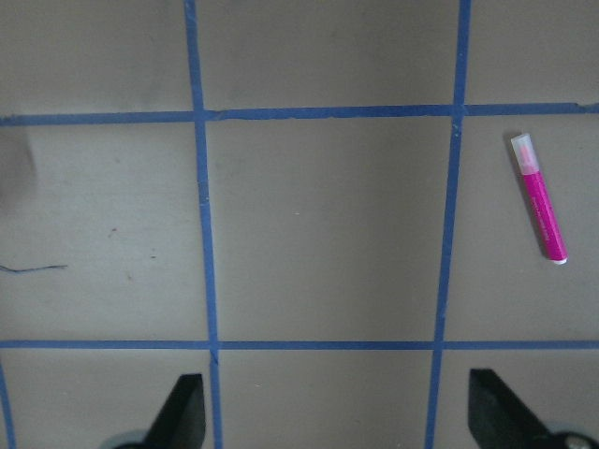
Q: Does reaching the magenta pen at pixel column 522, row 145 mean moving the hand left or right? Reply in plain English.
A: Compared with the jaws, the magenta pen at pixel column 522, row 145 is off to the right.
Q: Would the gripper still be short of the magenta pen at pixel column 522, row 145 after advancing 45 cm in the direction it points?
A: no
